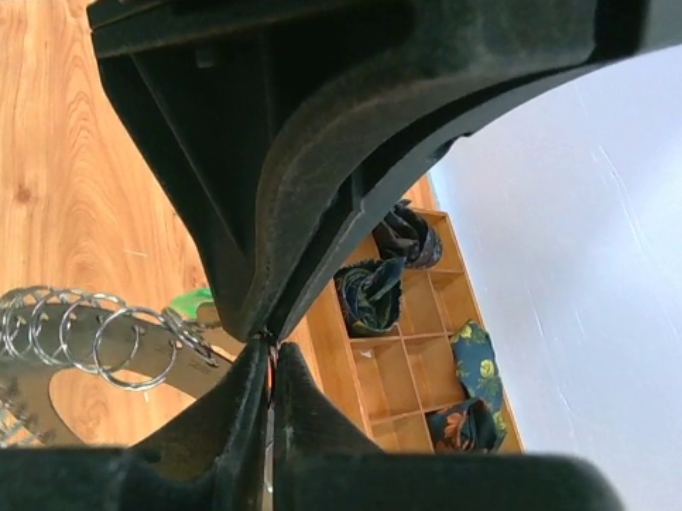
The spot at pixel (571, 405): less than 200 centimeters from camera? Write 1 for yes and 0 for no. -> 1
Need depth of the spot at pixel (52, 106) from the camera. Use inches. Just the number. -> 19.4
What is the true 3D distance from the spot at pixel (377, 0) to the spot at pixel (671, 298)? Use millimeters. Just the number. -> 707
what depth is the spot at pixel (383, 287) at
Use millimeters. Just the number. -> 593
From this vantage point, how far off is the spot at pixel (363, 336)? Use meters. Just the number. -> 0.581
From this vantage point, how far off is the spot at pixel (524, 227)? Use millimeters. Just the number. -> 791
